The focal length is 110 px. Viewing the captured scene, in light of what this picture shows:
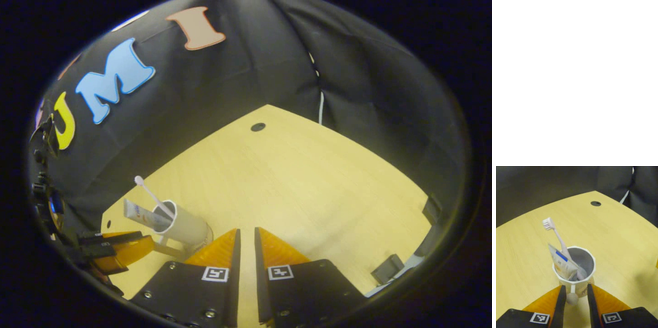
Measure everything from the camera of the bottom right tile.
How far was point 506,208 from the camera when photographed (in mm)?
391

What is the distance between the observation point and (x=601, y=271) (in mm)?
298

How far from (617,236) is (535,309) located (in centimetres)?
38.0

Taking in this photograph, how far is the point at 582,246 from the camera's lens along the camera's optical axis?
35.4cm

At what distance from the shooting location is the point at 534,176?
34.8 centimetres

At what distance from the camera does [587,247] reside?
0.352 m

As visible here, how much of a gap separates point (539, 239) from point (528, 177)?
1.113 feet

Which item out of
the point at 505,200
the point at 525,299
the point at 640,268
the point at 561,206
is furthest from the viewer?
the point at 561,206

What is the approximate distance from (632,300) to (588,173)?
71.3cm

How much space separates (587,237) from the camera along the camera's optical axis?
0.379 meters

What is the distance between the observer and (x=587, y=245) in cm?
35.9

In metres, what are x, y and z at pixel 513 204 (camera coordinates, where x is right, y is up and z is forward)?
(-0.309, 0.234, 0.400)

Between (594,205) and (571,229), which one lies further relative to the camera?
(594,205)

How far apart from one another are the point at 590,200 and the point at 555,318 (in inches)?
24.91

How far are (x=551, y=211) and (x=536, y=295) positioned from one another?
42.6 cm

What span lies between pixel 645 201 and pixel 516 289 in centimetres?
95.3

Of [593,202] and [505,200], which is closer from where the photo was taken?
[505,200]

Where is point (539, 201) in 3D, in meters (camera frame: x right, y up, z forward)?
(-0.200, 0.269, 0.474)

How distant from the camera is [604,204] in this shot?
20.80 inches

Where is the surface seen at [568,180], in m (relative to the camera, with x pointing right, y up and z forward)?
(-0.044, 0.410, 0.454)

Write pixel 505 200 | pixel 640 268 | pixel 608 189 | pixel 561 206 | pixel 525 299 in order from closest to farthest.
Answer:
pixel 525 299 → pixel 640 268 → pixel 505 200 → pixel 561 206 → pixel 608 189

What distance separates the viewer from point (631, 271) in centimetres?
29.4

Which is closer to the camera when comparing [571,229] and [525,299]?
[525,299]
